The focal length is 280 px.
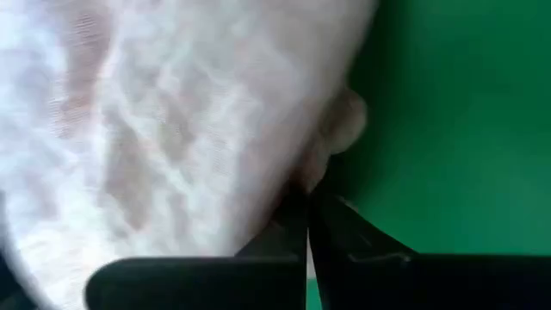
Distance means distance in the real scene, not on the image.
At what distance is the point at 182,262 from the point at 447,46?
0.409 ft

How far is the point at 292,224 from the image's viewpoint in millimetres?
72

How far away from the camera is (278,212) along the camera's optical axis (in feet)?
0.260

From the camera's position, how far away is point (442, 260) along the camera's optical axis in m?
0.035

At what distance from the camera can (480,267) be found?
0.034m

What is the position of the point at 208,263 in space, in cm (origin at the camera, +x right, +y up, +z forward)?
(-0.8, -1.3, 3.4)

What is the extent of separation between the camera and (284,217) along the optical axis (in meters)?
0.076

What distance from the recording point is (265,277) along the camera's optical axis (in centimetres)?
3.4

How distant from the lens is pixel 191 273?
1.32 inches

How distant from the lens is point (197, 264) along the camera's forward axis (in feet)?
0.111

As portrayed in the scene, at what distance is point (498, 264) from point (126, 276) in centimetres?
4.6

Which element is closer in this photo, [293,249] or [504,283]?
[504,283]

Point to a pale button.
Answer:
[345, 120]

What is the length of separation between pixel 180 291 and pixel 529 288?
43mm

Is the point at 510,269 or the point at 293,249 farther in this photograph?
the point at 293,249

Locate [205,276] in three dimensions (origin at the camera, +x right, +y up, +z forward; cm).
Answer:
(-0.8, -1.5, 3.4)
